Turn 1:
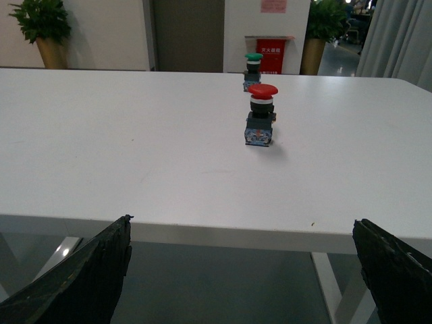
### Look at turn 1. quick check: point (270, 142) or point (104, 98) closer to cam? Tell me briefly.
point (270, 142)

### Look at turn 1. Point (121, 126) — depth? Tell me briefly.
Looks like 43.4 centimetres.

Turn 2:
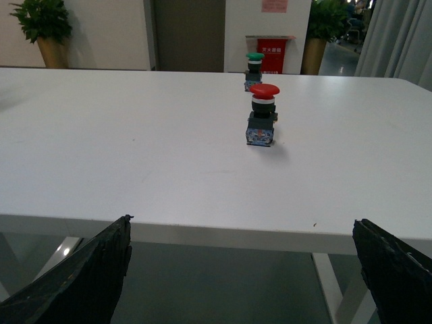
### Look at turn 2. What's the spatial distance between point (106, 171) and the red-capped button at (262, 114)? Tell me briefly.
Best guess: 20.8 centimetres.

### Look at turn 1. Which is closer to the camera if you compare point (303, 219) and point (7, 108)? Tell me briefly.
I'd say point (303, 219).

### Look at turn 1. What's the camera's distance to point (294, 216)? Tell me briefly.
Its depth is about 25.5 centimetres.

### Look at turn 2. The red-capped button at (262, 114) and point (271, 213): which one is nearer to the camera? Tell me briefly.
It's point (271, 213).

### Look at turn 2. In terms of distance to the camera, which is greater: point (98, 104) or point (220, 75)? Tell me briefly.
Point (220, 75) is the farther one.

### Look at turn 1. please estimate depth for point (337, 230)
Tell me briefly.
I'd estimate 23.8 centimetres.

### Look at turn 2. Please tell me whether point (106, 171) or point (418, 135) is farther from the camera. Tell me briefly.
point (418, 135)

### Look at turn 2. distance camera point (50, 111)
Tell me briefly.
Estimated at 48.6 centimetres.

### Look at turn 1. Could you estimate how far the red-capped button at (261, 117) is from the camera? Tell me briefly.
The red-capped button at (261, 117) sits about 35.4 centimetres away.

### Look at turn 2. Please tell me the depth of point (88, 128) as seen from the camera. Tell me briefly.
I'd say 42.3 centimetres.

